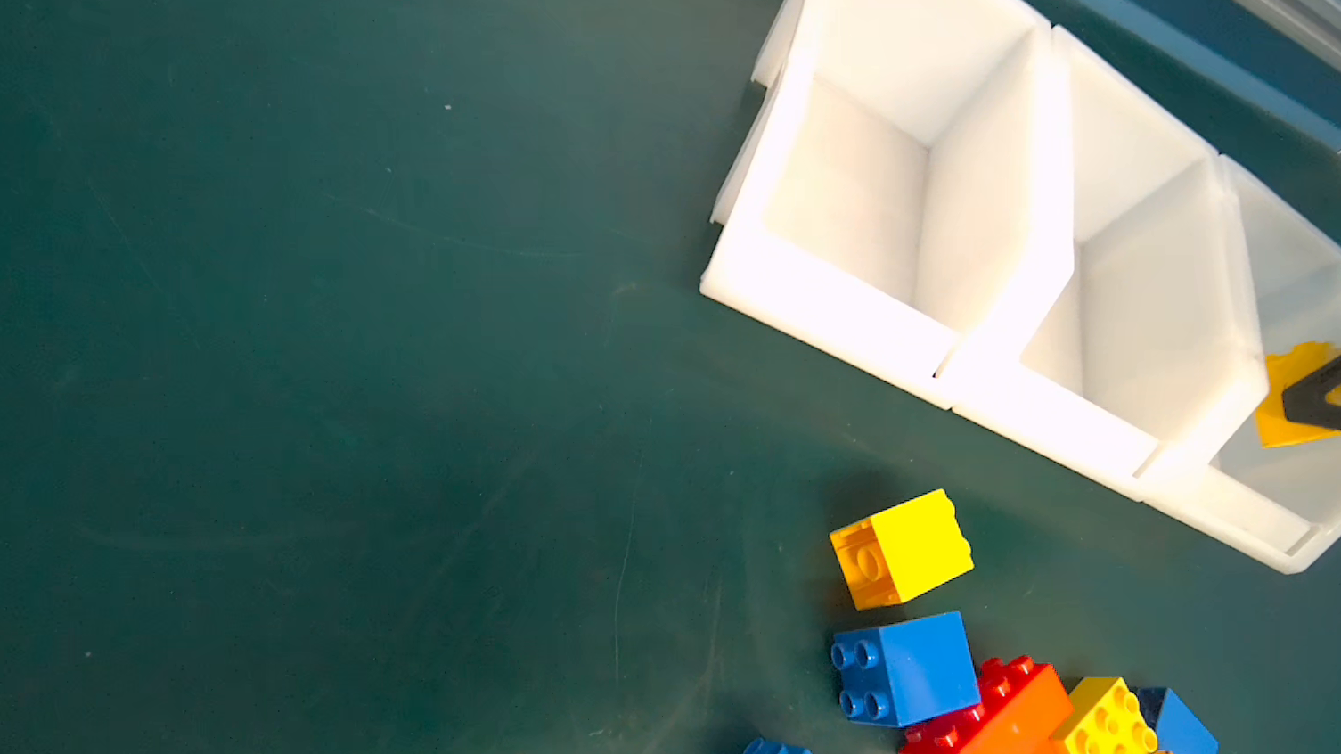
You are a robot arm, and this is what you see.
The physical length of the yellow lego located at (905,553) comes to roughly 4.8 centimetres.
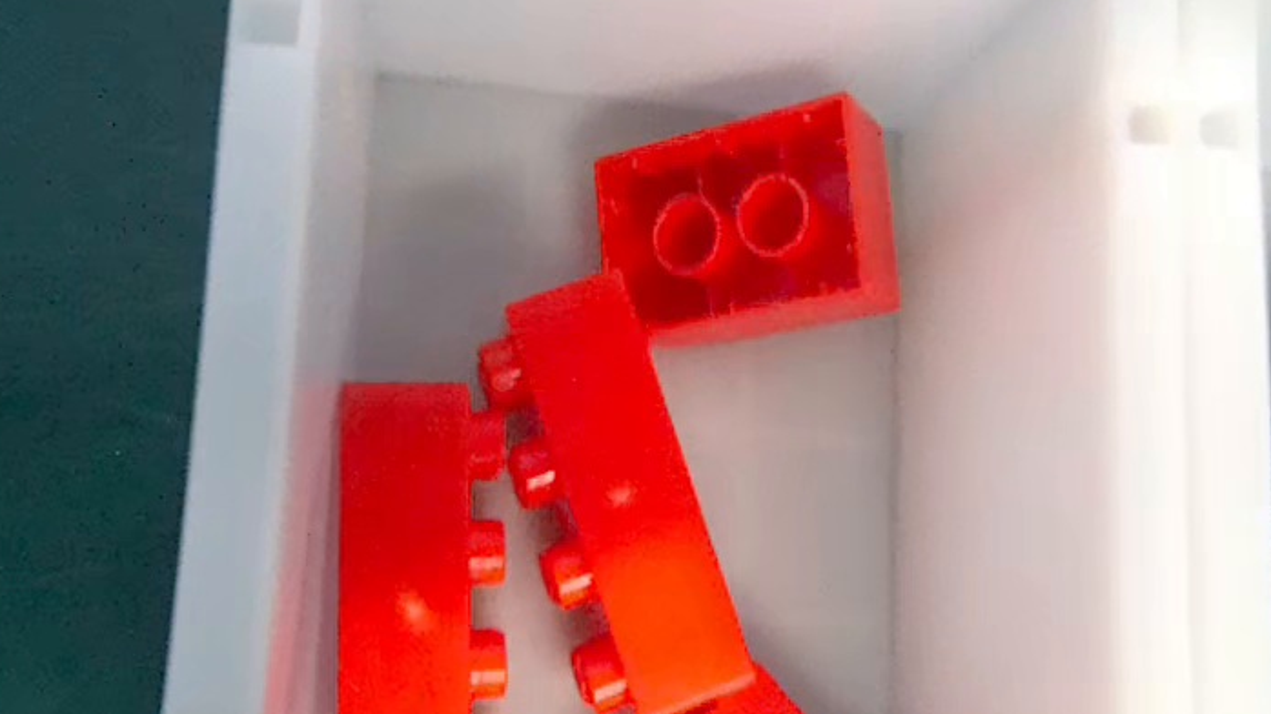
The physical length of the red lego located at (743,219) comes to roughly 5.0 centimetres.
